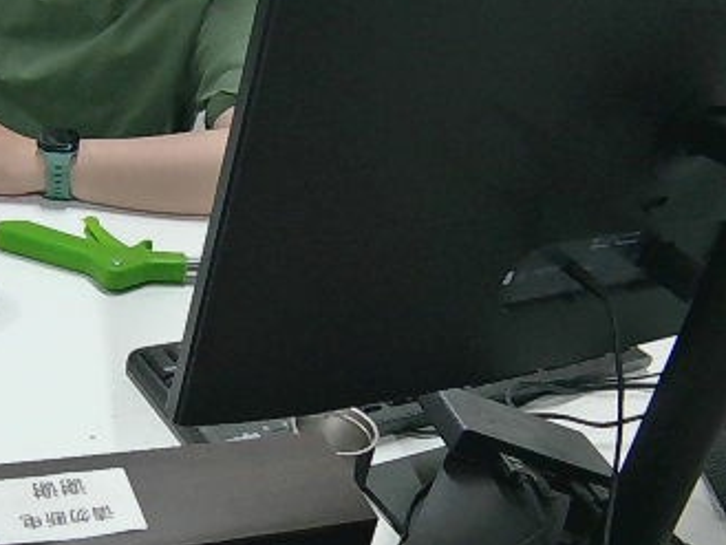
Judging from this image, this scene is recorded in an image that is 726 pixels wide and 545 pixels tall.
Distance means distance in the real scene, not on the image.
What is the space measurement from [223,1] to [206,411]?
27.07 inches

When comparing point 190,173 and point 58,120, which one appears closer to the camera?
point 190,173

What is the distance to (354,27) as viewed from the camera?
1.322ft

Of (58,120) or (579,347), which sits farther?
(58,120)

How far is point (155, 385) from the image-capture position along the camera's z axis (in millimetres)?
712

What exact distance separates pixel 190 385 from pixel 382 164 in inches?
5.27

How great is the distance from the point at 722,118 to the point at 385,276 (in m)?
0.197

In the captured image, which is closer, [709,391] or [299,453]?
[709,391]

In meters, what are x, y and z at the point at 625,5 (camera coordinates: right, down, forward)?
(0.116, -0.118, 0.478)

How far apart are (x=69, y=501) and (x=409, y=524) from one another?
23.0cm

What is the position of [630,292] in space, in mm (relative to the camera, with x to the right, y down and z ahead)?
(155, 12, 614)

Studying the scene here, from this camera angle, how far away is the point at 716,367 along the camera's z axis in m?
0.541

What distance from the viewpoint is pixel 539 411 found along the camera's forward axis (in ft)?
2.650

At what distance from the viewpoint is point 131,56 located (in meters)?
1.065

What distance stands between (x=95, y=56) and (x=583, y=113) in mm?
692

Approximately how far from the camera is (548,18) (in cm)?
45.5

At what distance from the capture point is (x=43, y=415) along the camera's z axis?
2.206 ft

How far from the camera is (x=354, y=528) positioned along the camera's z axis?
552 millimetres

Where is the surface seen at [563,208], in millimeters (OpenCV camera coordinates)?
(101, -32, 534)

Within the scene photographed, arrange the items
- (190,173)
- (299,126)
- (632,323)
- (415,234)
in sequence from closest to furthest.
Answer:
(299,126)
(415,234)
(632,323)
(190,173)

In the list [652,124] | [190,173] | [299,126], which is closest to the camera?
[299,126]

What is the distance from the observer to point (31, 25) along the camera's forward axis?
105.1cm

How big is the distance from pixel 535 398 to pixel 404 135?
42.1 centimetres
